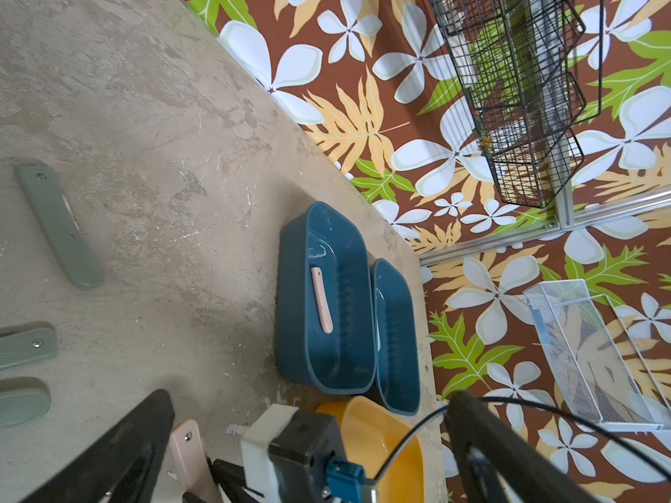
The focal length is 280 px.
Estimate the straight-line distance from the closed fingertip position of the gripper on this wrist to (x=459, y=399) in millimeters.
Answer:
48

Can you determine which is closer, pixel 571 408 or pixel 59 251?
pixel 59 251

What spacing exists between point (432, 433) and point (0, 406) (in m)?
0.78

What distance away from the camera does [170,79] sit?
327 mm

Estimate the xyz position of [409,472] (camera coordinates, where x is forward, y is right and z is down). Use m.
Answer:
(0.477, 0.119, 0.338)

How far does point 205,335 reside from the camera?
0.29m

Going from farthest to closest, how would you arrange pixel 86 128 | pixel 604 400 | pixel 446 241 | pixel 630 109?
pixel 446 241 → pixel 604 400 → pixel 630 109 → pixel 86 128

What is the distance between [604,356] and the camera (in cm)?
67.0

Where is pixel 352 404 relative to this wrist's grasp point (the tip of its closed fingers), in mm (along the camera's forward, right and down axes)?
(266, 28, 131)

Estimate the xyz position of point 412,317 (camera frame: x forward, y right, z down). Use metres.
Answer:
(0.606, 0.157, 0.129)

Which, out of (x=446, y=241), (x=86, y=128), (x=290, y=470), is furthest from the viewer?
(x=446, y=241)

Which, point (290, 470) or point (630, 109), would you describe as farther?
point (630, 109)

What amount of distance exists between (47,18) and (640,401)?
1.06 metres

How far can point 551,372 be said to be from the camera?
72.7 cm

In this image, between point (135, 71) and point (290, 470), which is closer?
point (290, 470)

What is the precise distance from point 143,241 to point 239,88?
293 millimetres

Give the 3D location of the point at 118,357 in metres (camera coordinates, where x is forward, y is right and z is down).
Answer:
(0.220, -0.182, 0.083)

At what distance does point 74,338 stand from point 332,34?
1.654 feet

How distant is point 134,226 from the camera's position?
0.832 feet

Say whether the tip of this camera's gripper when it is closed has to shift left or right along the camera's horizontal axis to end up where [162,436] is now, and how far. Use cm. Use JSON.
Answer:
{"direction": "left", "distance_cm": 4.7}

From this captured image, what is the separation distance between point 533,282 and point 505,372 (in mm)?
242

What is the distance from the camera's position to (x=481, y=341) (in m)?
0.84

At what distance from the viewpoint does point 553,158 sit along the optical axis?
24.35 inches

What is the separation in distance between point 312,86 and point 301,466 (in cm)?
54.9

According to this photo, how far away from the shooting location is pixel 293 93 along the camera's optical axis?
53.4 cm

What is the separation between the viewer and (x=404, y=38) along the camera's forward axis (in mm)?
459

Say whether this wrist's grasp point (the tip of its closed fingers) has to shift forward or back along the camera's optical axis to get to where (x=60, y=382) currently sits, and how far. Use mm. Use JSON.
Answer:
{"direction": "forward", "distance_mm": 92}
